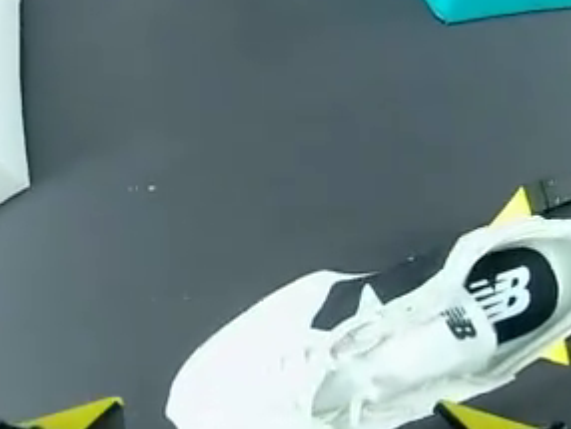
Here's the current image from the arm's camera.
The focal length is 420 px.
[request] Point (x=556, y=222) vs point (x=310, y=156), which is nearer the lens?
[reply] Point (x=556, y=222).
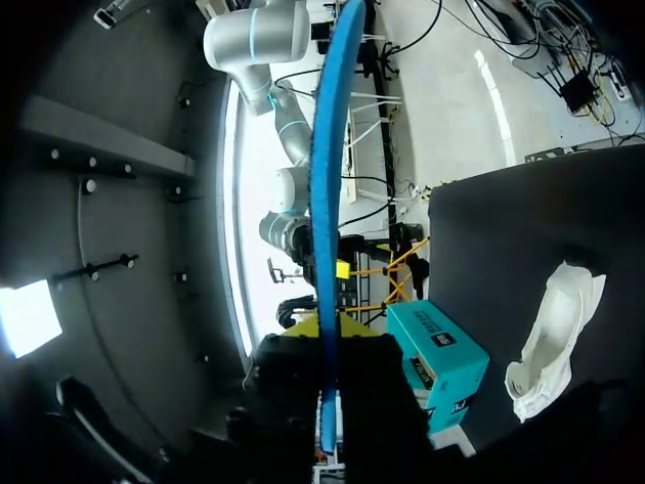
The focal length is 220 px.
[request] Point (x=187, y=183) vs point (x=434, y=89), which is nearer the lens?
[reply] Point (x=434, y=89).
